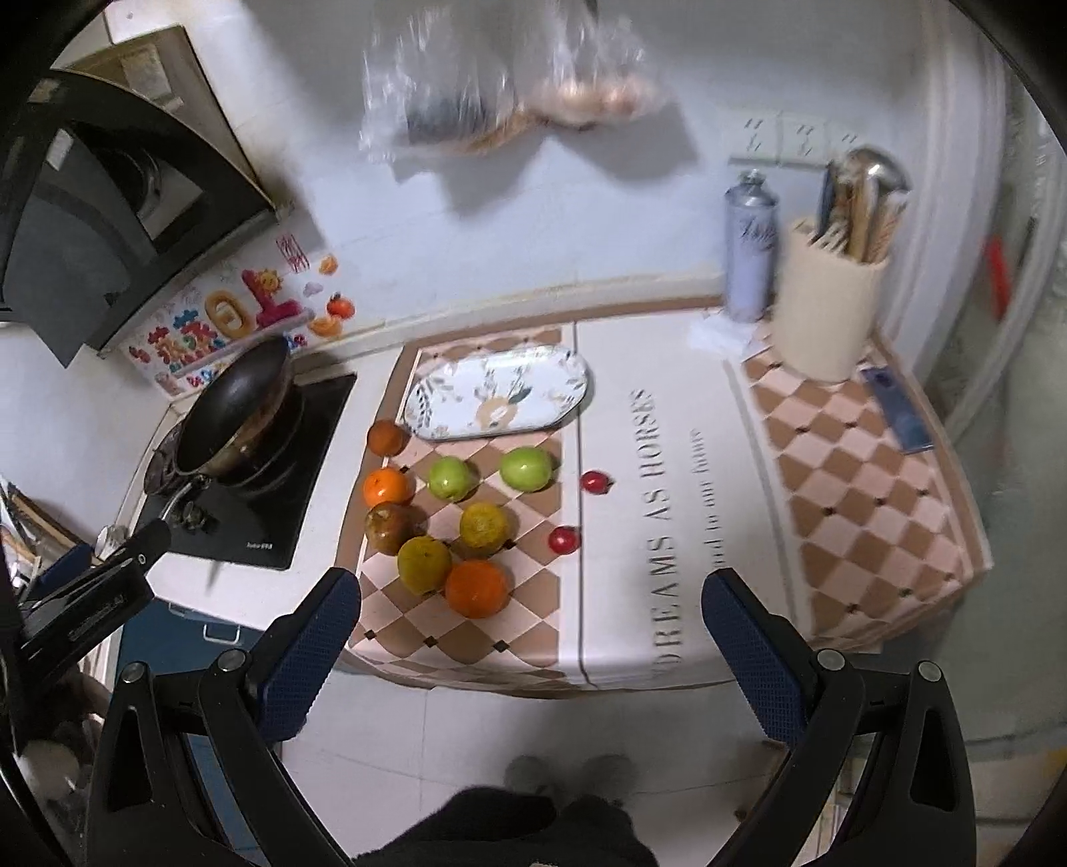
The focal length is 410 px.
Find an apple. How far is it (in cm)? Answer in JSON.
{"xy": [524, 467], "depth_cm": 48.5}
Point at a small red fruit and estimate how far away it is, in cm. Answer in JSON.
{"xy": [565, 540], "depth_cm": 44.2}
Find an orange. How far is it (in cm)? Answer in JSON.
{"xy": [475, 588], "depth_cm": 40.8}
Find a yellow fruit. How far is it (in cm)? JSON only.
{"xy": [424, 561], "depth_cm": 42.5}
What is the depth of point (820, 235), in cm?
37.8
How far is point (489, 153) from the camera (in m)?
0.476
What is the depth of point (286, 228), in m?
0.551
